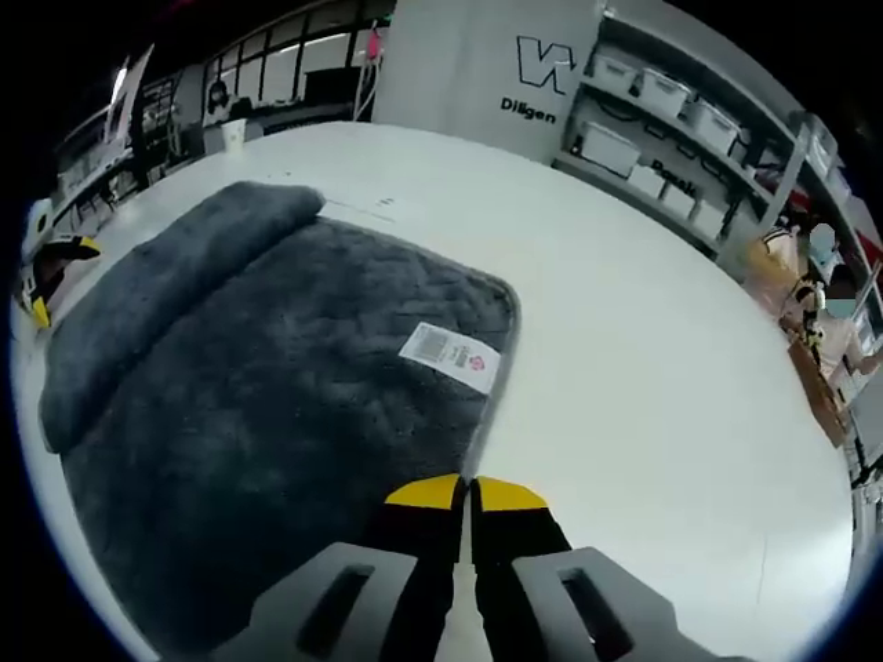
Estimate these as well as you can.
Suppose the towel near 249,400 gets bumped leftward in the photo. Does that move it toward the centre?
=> No
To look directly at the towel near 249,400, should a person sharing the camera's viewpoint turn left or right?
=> Left
